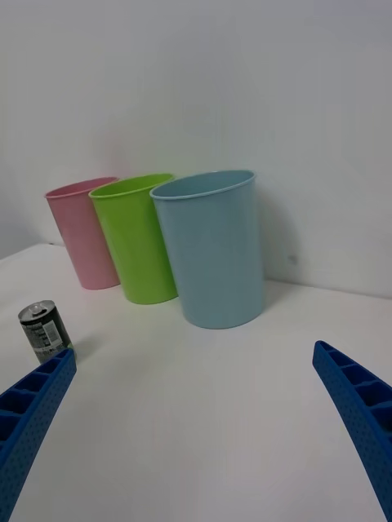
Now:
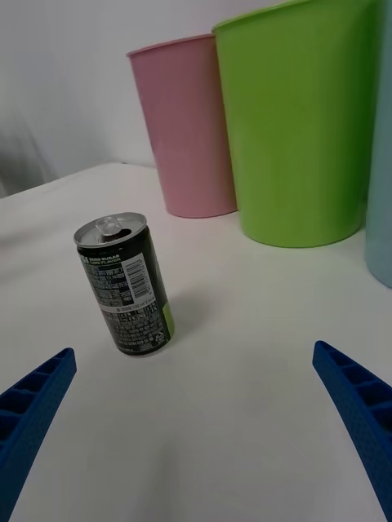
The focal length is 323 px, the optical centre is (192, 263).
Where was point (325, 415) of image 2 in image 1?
[138, 382]
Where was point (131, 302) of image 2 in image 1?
[49, 344]
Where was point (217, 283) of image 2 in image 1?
[104, 330]
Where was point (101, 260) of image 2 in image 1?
[32, 326]
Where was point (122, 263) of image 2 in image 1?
[42, 326]
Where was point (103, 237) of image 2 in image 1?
[33, 315]
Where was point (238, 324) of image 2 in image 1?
[110, 350]
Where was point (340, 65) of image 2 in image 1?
[149, 217]
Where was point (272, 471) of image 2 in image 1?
[110, 405]
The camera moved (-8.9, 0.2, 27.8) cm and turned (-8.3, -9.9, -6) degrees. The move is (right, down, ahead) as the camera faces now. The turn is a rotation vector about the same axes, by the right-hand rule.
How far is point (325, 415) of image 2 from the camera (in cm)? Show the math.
In image 1: (138, 382)
Lens distortion: small
Corrected for the turn = (138, 382) rotated by (8.3, 9.9, 6) degrees = (186, 327)
Parallax in x = 186 − 325 = -139 px
Pixels from centre = 186 − 192 = -6 px
Depth = (focal length × move right − pixels from centre × move ahead) / parallax = (323 × (-8.9) − (-6) × 27.8) / (-139) = (-2874.7 − (-166.8)) / (-139) = -2707.9 / (-139) = 19.5 cm
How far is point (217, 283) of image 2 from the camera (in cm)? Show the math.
In image 1: (104, 330)
Lens distortion: small
Corrected for the turn = (104, 330) rotated by (8.3, 9.9, 6) degrees = (159, 275)
Parallax in x = 159 − 217 = -58 px
Pixels from centre = 159 − 192 = -33 px
Depth = (focal length × move right − pixels from centre × move ahead) / parallax = (323 × (-8.9) − (-33) × 27.8) / (-58) = (-2874.7 − (-917.4)) / (-58) = -1957.3 / (-58) = 33.7 cm
